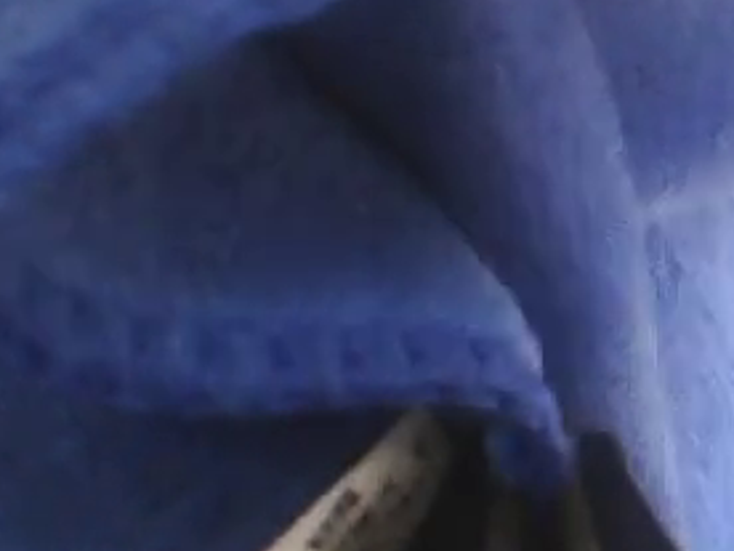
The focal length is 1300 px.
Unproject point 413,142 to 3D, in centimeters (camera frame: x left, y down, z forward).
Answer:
(-0.4, -1.0, 10.1)

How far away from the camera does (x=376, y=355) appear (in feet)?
0.32

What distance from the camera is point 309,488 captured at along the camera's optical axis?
10.6cm

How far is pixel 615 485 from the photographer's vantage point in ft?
0.34

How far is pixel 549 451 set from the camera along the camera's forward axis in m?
0.10

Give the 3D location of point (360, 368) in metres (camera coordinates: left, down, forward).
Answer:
(0.000, 0.007, 0.096)

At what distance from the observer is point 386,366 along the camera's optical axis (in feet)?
0.32

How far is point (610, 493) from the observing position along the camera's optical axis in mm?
102

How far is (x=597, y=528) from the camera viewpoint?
0.318ft

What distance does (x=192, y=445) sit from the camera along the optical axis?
0.339 ft

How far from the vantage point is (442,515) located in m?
0.10
